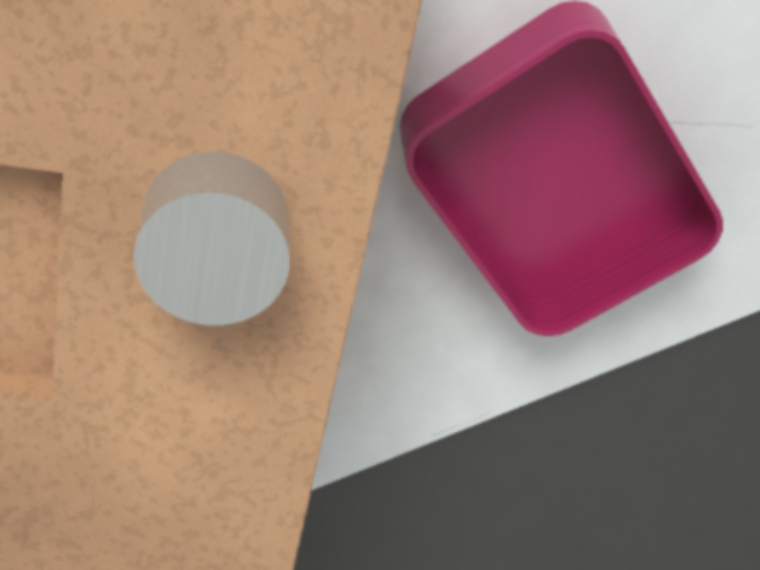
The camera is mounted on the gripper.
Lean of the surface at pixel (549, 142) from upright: 90°
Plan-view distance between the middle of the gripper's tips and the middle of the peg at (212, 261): 3.3 cm
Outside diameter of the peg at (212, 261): 3.1 cm
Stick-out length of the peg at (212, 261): 1.7 cm
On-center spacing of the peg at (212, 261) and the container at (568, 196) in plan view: 9.3 cm
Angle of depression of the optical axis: 57°
